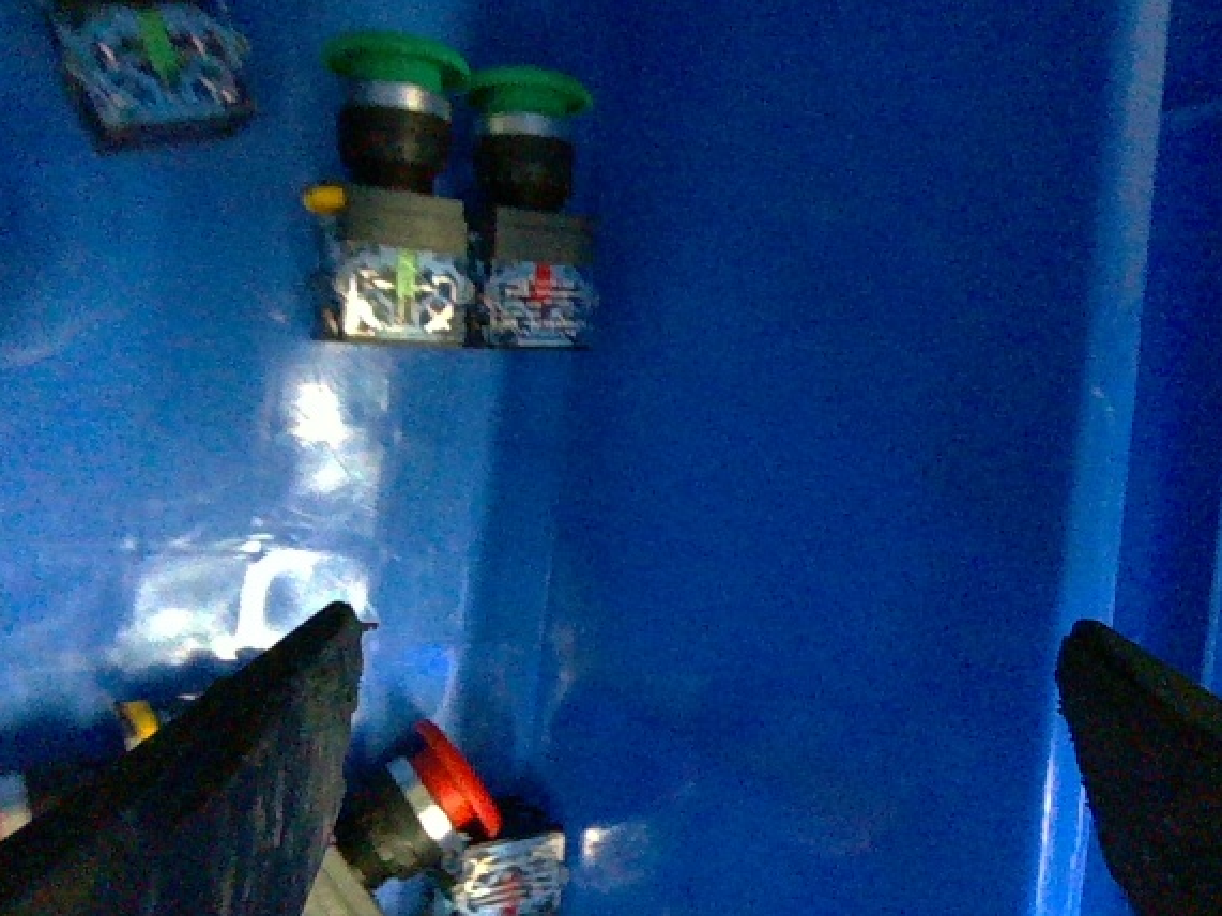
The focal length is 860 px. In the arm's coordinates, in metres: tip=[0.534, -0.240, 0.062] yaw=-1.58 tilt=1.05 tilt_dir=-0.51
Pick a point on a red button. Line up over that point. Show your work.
Red button: at (448, 782)
Going straight down, the gripper lands at: (238, 683)
Offset right in the picture ≈ 0.051 m
Offset up in the picture ≈ -0.023 m
Picture right, in the arm's axes = (cos(yaw), sin(yaw)) = (cos(-1.58), sin(-1.58)) = (-0.009, -1.000)
Picture up, in the arm's axes = (-sin(yaw), cos(yaw)) = (1.000, -0.009)
Move = offset right × picture right + offset up × picture up = 0.051 × (-0.009, -1.000) + (-0.023) × (1.000, -0.009) = (-0.023, -0.051) m
Goal = tip + move = (0.534, -0.240) + (-0.023, -0.051) = (0.511, -0.291) m
Distance to move = √((-0.023)² + (-0.051)²) = 0.056 m
Lined up already (within 0.02 m)? 0.056 ≥ 0.02, so no
